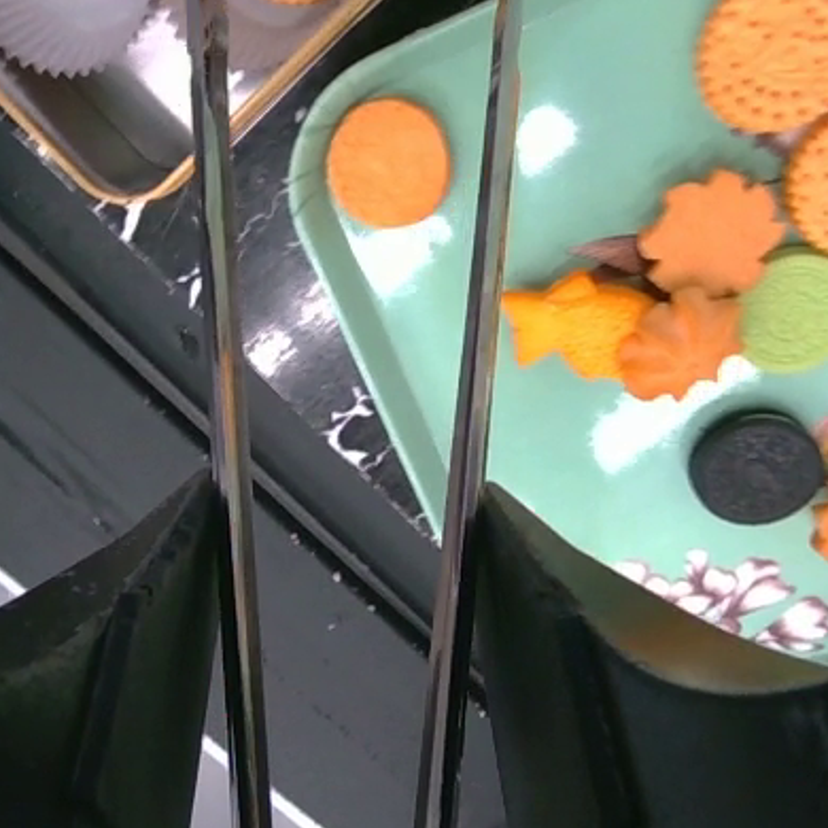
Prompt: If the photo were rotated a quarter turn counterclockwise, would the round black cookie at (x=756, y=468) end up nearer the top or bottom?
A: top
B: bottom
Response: A

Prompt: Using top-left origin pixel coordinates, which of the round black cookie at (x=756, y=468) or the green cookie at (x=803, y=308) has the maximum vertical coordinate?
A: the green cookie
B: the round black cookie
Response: B

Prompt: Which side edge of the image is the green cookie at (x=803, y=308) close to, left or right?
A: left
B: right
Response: B

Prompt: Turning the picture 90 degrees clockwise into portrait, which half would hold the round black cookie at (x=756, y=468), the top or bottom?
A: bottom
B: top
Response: A

